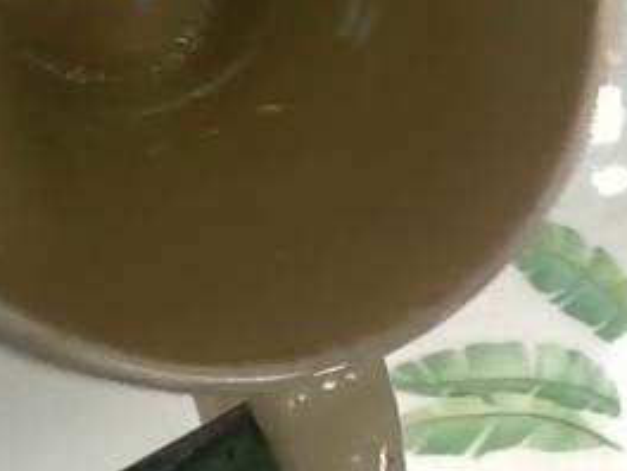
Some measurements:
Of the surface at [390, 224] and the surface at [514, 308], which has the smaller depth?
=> The surface at [390, 224].
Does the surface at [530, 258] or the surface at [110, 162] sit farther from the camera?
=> The surface at [530, 258].
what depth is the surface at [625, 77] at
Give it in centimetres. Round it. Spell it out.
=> Twenty-three centimetres.
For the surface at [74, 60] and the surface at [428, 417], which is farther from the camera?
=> The surface at [428, 417].
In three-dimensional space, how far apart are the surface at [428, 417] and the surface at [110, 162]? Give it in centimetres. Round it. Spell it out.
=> Ten centimetres.
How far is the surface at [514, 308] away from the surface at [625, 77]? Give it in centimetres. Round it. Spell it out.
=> Six centimetres.
